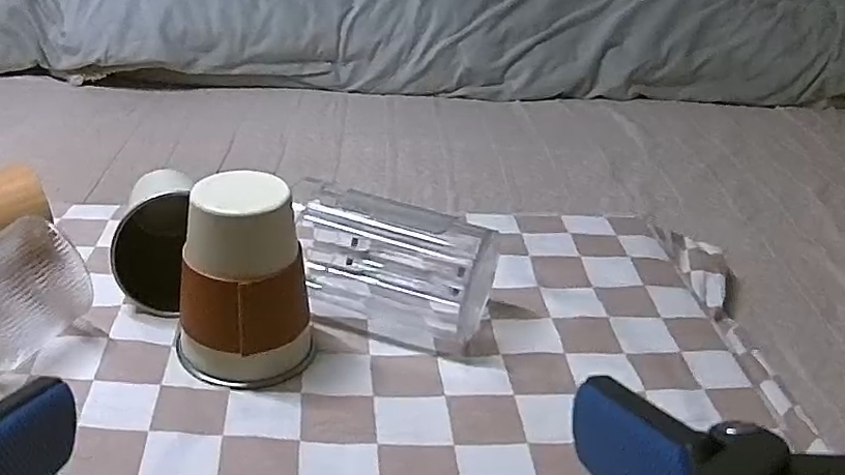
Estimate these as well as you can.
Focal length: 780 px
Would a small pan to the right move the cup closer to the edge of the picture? yes
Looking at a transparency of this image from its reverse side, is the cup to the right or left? right
